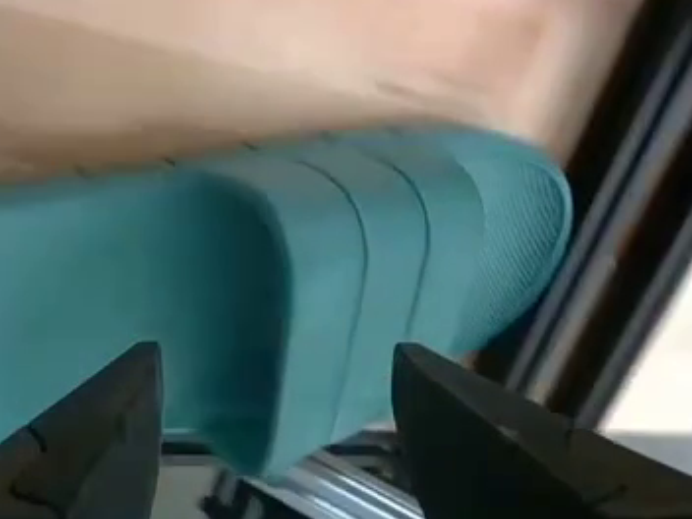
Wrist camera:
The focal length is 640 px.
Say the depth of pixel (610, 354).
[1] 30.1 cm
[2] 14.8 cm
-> [1]
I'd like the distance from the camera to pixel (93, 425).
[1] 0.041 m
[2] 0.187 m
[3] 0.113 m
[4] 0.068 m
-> [4]
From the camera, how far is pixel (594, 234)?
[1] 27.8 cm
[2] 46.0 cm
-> [1]
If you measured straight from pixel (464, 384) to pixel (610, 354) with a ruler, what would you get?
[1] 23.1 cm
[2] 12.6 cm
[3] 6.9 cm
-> [1]
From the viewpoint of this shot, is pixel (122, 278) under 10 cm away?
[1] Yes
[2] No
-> [2]
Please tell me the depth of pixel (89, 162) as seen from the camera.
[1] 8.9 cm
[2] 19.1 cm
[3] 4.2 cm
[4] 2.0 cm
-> [2]
